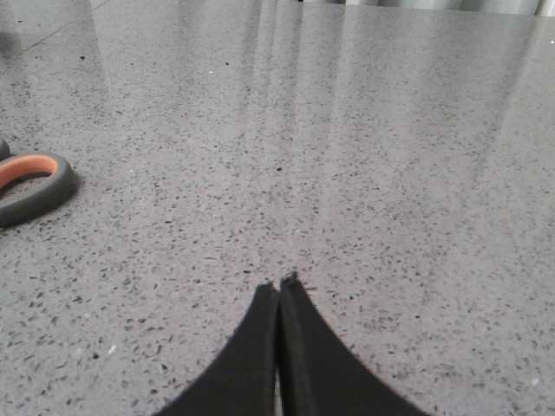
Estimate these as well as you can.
In the gripper's forward direction, the gap from the tips to the scissors located at (x=26, y=205) measures 0.089 metres.
With respect to the gripper tips, the lateral displacement of the scissors located at (x=26, y=205) is 0.118 metres to the left.
